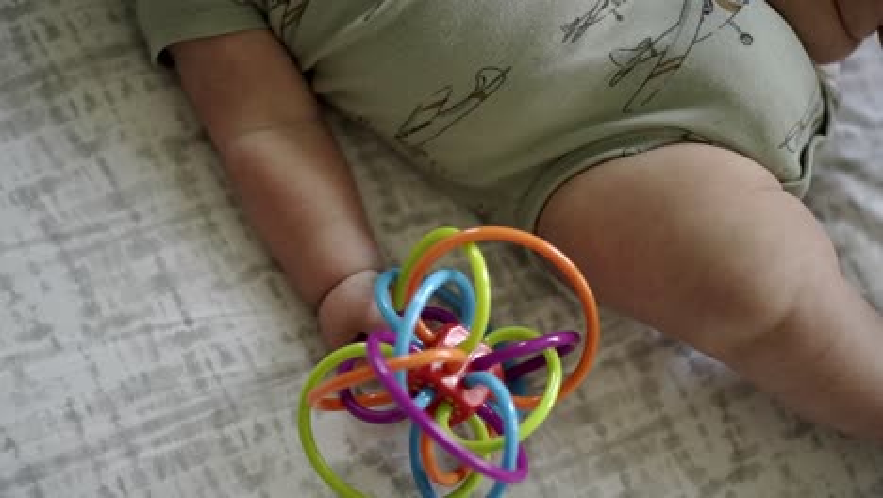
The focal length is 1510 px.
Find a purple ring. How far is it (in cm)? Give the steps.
Pixel: (431, 423)
Endpoints: (366, 355), (517, 481)
Apparent size = √((517 − 366)² + (481 − 355)²) = 197 px
True size ≈ 7.2 cm
Distance from the camera = focal length × true size ÷ apparent size = 1510 × 7.2 ÷ 197 = 55.2 cm
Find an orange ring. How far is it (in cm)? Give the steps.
Pixel: (551, 257)
Endpoints: (449, 236), (597, 348)
Apparent size = √((597 − 449)² + (348 − 236)²) = 186 px
True size ≈ 7.1 cm
Distance from the camera = focal length × true size ÷ apparent size = 1510 × 7.1 ÷ 186 = 57.6 cm
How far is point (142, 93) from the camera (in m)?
0.77
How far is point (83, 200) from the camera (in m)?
0.74
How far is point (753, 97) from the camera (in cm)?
72.3
